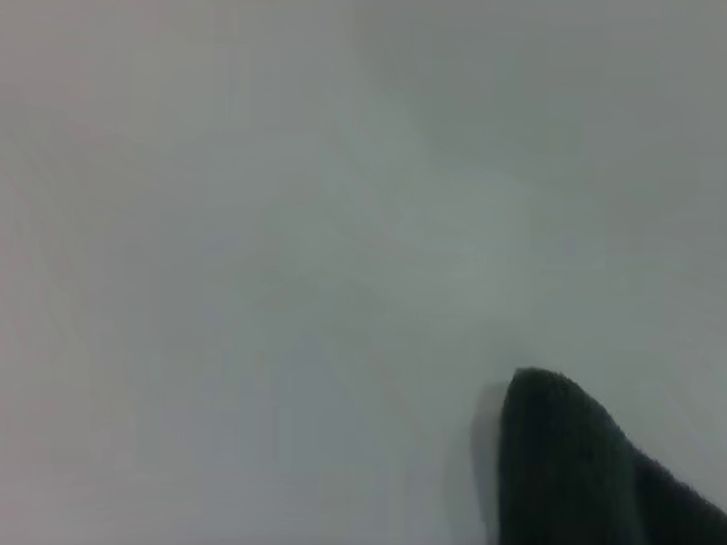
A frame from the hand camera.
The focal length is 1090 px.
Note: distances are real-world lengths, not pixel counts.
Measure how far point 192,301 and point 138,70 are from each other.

0.062 meters.

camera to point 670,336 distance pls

0.245 meters.

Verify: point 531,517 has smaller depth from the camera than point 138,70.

Yes.

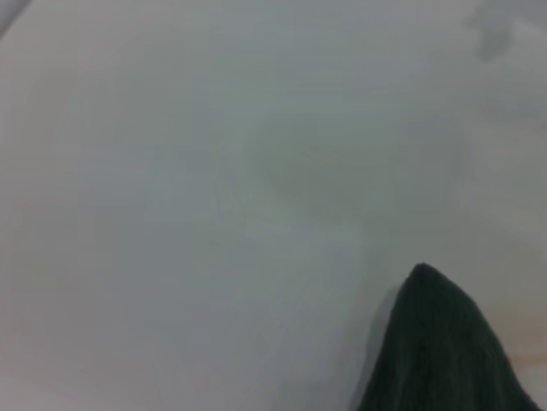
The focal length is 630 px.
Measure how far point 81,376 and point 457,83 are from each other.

0.223 meters.

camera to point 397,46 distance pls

0.338 meters.

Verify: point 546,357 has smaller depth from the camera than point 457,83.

Yes.

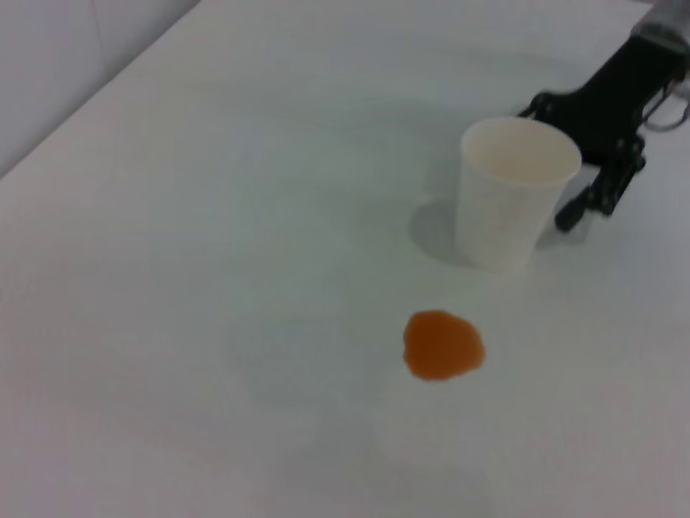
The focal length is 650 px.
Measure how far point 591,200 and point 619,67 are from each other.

0.087 meters.

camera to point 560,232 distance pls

0.472 meters.

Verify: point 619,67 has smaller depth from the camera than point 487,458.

No.

